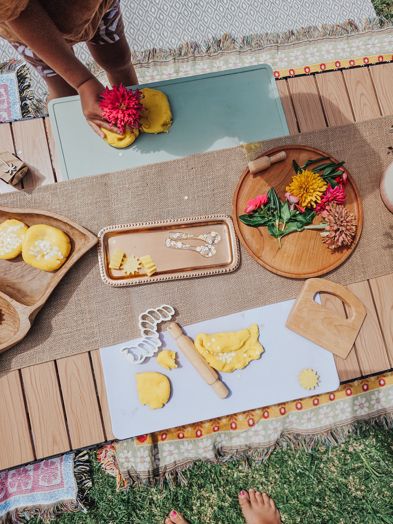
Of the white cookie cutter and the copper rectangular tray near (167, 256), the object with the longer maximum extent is the copper rectangular tray.
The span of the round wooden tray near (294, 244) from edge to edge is 258 millimeters.
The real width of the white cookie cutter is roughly 60 millimeters.
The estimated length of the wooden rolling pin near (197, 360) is 179 millimeters.
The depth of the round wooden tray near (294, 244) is 818 millimeters.
